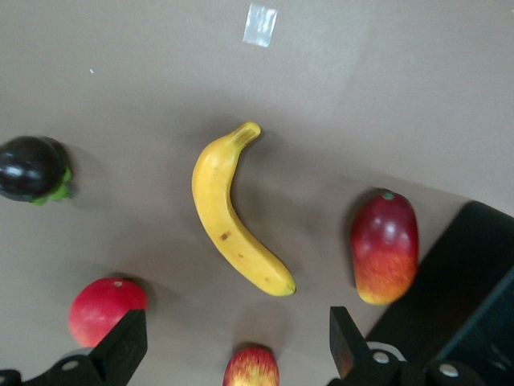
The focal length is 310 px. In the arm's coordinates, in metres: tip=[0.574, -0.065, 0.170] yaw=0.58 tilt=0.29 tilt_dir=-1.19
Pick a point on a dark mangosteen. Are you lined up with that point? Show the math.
Dark mangosteen: at (33, 166)
Going straight down, the gripper lands at: (258, 195)
Gap right in the picture ~ -0.201 m
Gap up in the picture ~ 0.044 m
Picture right, in the arm's axes = (cos(yaw), sin(yaw)) = (cos(0.58), sin(0.58)) = (0.836, 0.548)
Picture up, in the arm's axes = (-sin(yaw), cos(yaw)) = (-0.548, 0.836)
Move = gap right * picture right + gap up * picture up = -0.201 * (0.836, 0.548) + 0.044 * (-0.548, 0.836) = (-0.192, -0.073) m
New position = tip + move = (0.574, -0.065) + (-0.192, -0.073) = (0.382, -0.138) m
Length of the move = sqrt((-0.192)**2 + (-0.073)**2) = 0.205 m
Lined up (within 0.02 m)? 0.205 >= 0.02, so no
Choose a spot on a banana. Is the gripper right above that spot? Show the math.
Banana: at (232, 214)
Going straight down, the gripper lands at: (258, 195)
Gap right in the picture ~ -0.025 m
Gap up in the picture ~ -0.012 m
Picture right, in the arm's axes = (cos(yaw), sin(yaw)) = (cos(0.58), sin(0.58)) = (0.836, 0.548)
Picture up, in the arm's axes = (-sin(yaw), cos(yaw)) = (-0.548, 0.836)
Move = gap right * picture right + gap up * picture up = -0.025 * (0.836, 0.548) + (-0.012) * (-0.548, 0.836) = (-0.014, -0.024) m
New position = tip + move = (0.574, -0.065) + (-0.014, -0.024) = (0.560, -0.089) m
Length of the move = sqrt((-0.014)**2 + (-0.024)**2) = 0.028 m
Lined up (within 0.02 m)? 0.028 >= 0.02, so no
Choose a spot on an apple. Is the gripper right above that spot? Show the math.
Apple: at (251, 367)
Going straight down, the gripper lands at: (258, 195)
Gap right in the picture ~ -0.009 m
Gap up in the picture ~ -0.198 m
Picture right, in the arm's axes = (cos(yaw), sin(yaw)) = (cos(0.58), sin(0.58)) = (0.836, 0.548)
Picture up, in the arm's axes = (-sin(yaw), cos(yaw)) = (-0.548, 0.836)
Move = gap right * picture right + gap up * picture up = -0.009 * (0.836, 0.548) + (-0.198) * (-0.548, 0.836) = (0.101, -0.170) m
New position = tip + move = (0.574, -0.065) + (0.101, -0.170) = (0.675, -0.235) m
Length of the move = sqrt(0.101**2 + (-0.170)**2) = 0.198 m
Lined up (within 0.02 m)? 0.198 >= 0.02, so no
